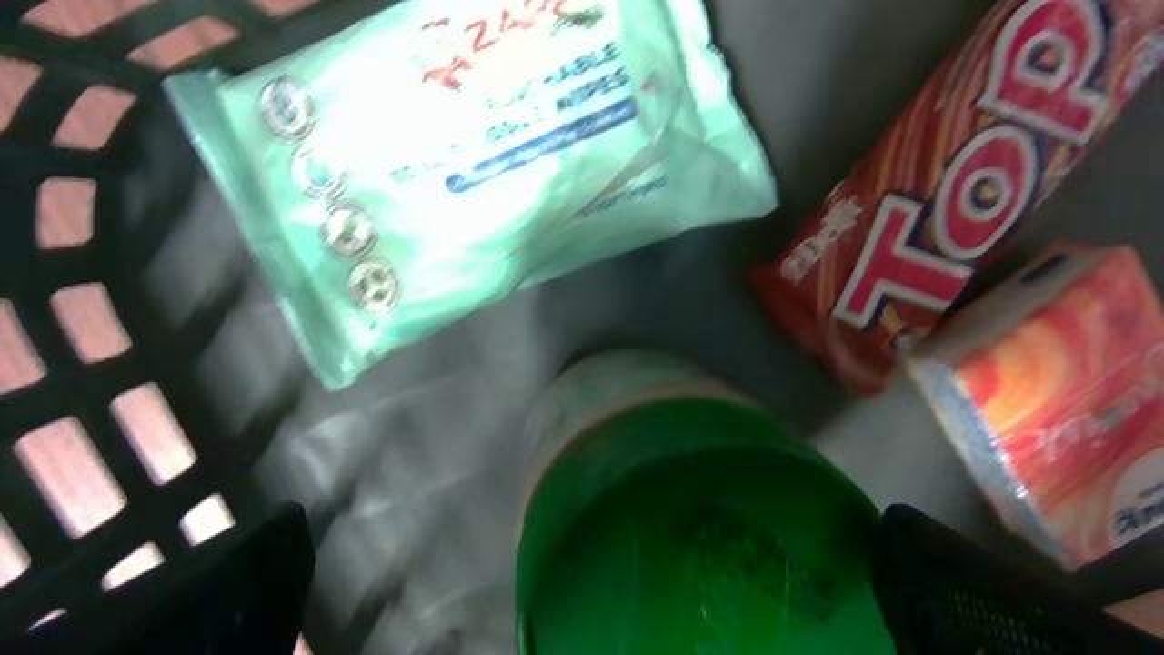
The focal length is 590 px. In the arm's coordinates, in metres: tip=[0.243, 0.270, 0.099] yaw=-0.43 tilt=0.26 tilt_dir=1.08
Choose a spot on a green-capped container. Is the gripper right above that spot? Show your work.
Green-capped container: at (701, 535)
Spot straight below the gripper: (580, 537)
Offset right in the image ~ 0.017 m
Offset up in the image ~ 0.006 m
Image right, in the arm's axes = (cos(yaw), sin(yaw)) = (cos(-0.43), sin(-0.43)) = (0.909, -0.417)
Image up, in the arm's axes = (-sin(yaw), cos(yaw)) = (0.417, 0.909)
Move = offset right * image right + offset up * image up = 0.017 * (0.909, -0.417) + 0.006 * (0.417, 0.909) = (0.018, -0.002) m
Target = tip + move = (0.243, 0.270) + (0.018, -0.002) = (0.261, 0.268) m
Distance to move = sqrt(0.018**2 + (-0.002)**2) = 0.018 m
Lined up (within 0.02 m)? 0.018 < 0.02, so yes
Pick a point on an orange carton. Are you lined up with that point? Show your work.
Orange carton: at (1064, 401)
Spot straight below the gripper: (580, 537)
Offset right in the image ~ 0.120 m
Offset up in the image ~ 0.007 m
Image right, in the arm's axes = (cos(yaw), sin(yaw)) = (cos(-0.43), sin(-0.43)) = (0.909, -0.417)
Image up, in the arm's axes = (-sin(yaw), cos(yaw)) = (0.417, 0.909)
Move = offset right * image right + offset up * image up = 0.120 * (0.909, -0.417) + 0.007 * (0.417, 0.909) = (0.112, -0.044) m
Target = tip + move = (0.243, 0.270) + (0.112, -0.044) = (0.355, 0.226) m
Distance to move = sqrt(0.112**2 + (-0.044)**2) = 0.120 m
Lined up (within 0.02 m)? 0.120 >= 0.02, so no
